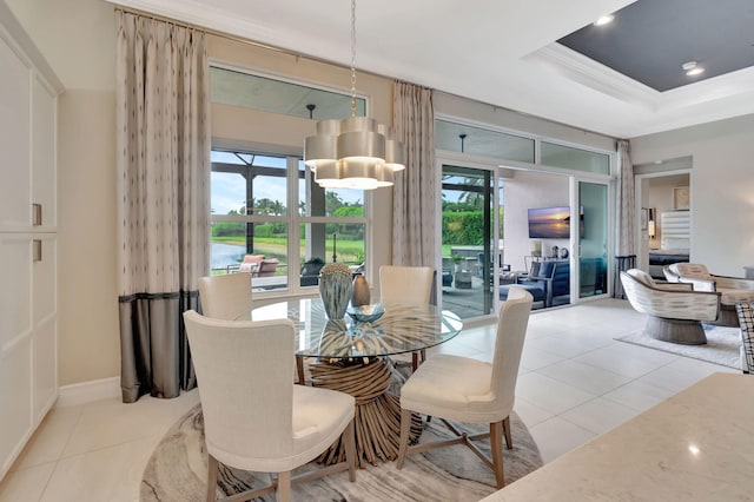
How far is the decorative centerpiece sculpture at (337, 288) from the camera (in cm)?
226.0
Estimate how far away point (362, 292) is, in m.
2.434
